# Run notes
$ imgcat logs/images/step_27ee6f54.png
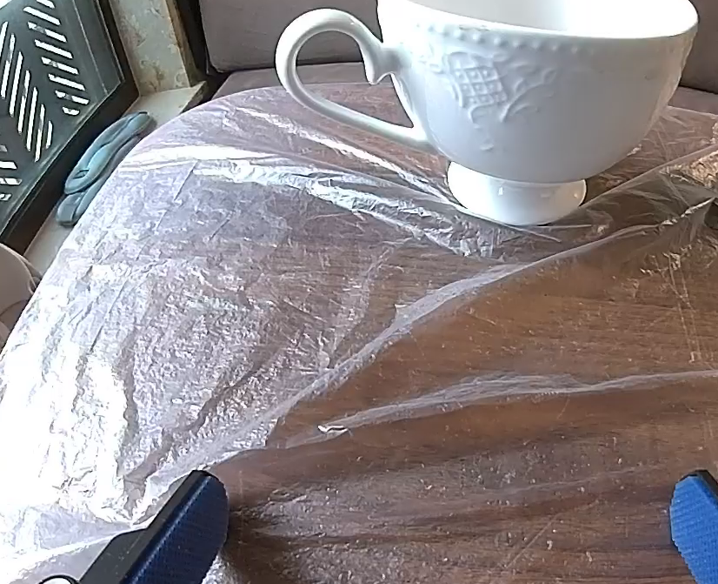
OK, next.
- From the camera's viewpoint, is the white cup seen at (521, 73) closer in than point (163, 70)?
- yes
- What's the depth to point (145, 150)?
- That's 21.1cm.
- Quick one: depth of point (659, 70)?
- Its depth is about 9.8cm.
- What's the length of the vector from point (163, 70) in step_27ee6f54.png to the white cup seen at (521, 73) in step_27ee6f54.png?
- About 132.6cm, straight-line.
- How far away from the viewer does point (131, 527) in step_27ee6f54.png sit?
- 10.8cm from the camera.
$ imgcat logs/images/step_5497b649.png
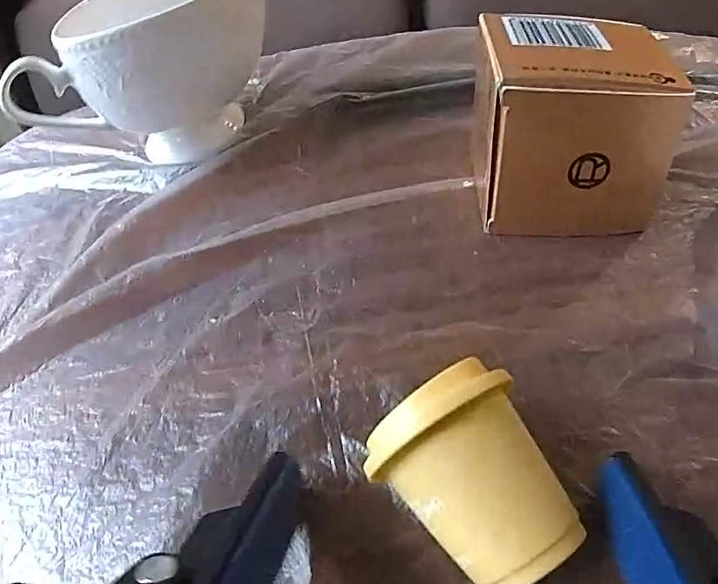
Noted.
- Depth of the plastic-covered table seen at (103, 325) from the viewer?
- Its depth is about 15.8cm.
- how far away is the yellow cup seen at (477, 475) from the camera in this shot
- It's about 9.0cm away.
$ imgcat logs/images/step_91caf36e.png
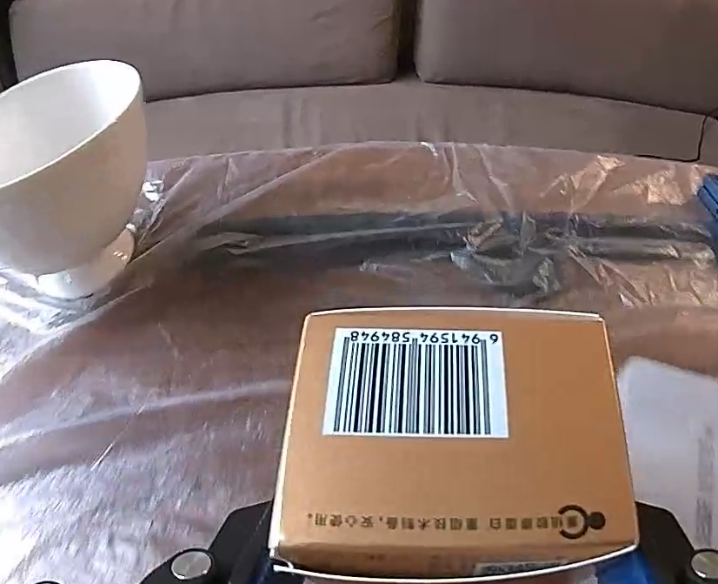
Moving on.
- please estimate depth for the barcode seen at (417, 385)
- Looks like 7.9cm.
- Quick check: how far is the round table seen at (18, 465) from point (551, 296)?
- I'd say 20.3cm.
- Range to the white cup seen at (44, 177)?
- About 13.6cm.
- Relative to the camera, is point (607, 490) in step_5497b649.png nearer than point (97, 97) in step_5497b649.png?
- yes
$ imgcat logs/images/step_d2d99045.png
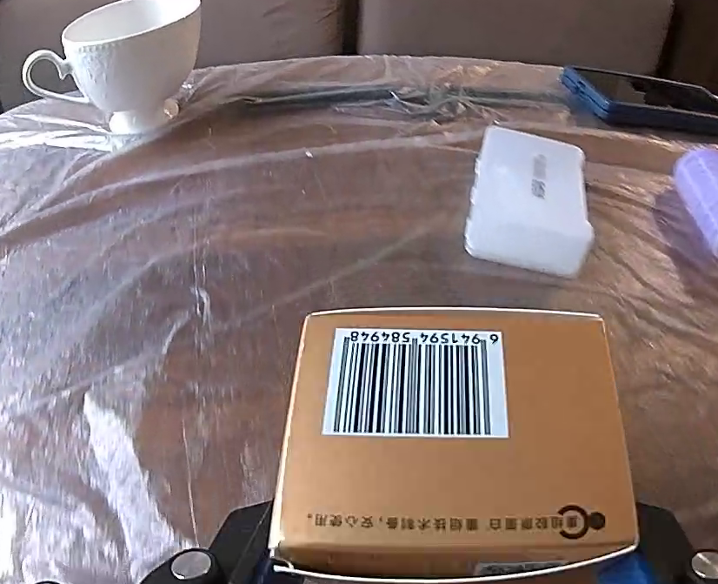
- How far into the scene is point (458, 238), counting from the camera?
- 24.0cm, roughly.
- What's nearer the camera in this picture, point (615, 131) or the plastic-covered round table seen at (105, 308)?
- The plastic-covered round table seen at (105, 308) is the nearer one.
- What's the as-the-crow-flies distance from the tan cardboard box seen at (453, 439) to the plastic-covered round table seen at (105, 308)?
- 17.9cm
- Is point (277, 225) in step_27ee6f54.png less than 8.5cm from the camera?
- no
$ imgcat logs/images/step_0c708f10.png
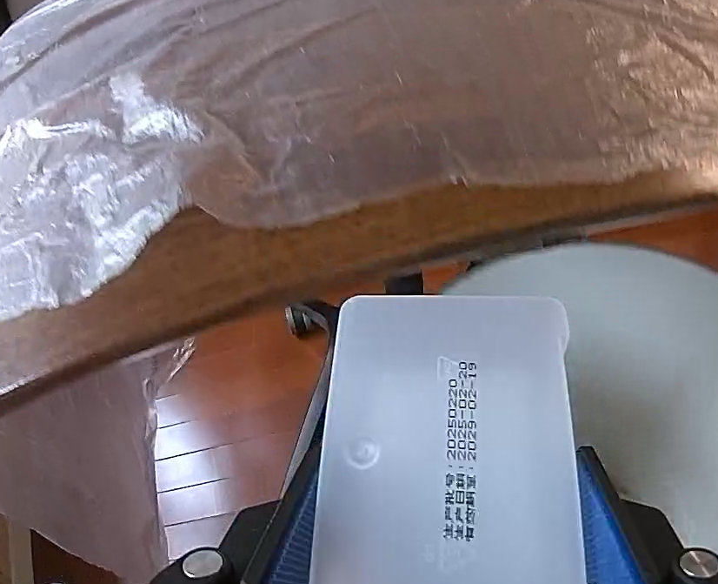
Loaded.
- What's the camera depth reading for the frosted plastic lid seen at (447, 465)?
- The depth is 9.4cm.
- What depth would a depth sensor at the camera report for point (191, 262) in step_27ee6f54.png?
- 16.0cm.
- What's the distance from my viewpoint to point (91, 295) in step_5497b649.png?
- Somewhere near 16.7cm.
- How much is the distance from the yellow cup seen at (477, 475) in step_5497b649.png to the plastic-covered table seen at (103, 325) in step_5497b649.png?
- 12.6cm or so.
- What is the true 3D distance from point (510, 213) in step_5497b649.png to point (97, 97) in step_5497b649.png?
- The distance is about 14.7cm.
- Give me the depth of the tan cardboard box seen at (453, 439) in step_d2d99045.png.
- It's about 7.3cm away.
